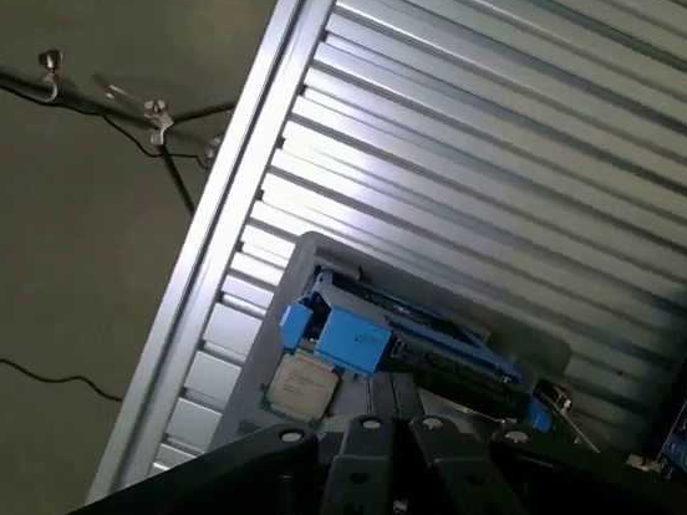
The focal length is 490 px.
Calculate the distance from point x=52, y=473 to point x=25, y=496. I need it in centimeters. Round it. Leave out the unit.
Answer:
10
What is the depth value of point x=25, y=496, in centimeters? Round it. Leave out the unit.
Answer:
127
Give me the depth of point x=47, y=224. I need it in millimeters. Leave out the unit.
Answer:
1185
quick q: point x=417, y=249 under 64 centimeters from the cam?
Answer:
yes
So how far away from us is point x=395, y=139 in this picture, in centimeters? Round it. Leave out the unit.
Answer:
35
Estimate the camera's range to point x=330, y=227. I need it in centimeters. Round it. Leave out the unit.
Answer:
36
